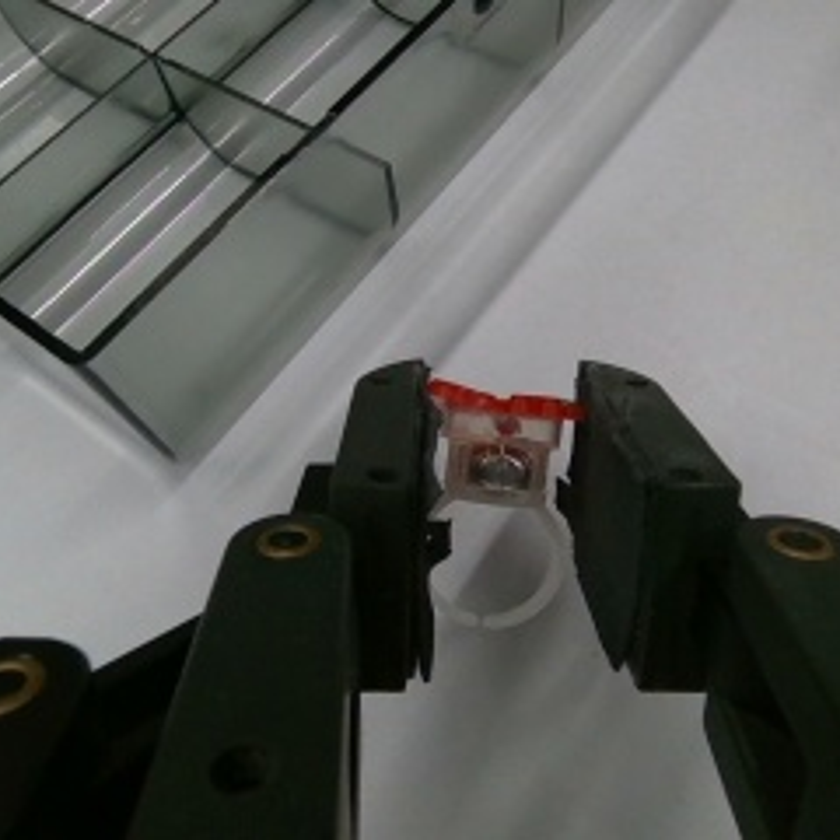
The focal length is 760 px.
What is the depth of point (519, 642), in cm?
12.1
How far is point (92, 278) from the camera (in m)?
0.160
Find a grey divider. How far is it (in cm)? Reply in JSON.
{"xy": [187, 365], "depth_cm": 11.7}
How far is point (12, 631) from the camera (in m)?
0.128
